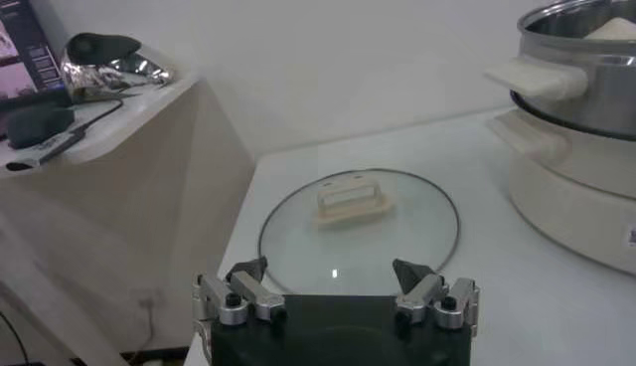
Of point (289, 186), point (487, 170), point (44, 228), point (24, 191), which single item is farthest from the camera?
point (44, 228)

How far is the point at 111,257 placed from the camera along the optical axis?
93.4cm

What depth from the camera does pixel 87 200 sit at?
83.2 cm

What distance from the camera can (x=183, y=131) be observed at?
729 mm

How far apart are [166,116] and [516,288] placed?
705mm

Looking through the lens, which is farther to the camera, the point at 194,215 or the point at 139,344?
the point at 139,344

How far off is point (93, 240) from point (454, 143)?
955 millimetres

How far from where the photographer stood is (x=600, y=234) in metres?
0.309

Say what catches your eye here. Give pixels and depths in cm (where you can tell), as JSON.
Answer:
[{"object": "glass cover", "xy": [358, 231]}, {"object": "steamer", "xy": [581, 69], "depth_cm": 26.2}]

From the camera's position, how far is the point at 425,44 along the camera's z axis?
0.618 meters

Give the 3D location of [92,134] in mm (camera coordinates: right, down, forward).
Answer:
(-285, -62, 407)

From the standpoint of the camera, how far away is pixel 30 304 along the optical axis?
0.948 meters

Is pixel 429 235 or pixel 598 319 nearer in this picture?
pixel 598 319

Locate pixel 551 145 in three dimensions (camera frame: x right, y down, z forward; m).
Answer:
(0.216, -0.036, 0.302)

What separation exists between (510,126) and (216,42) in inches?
21.15

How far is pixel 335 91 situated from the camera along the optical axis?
2.194 ft

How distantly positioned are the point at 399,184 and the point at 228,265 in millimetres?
290

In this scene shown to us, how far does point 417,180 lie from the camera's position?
0.525 metres
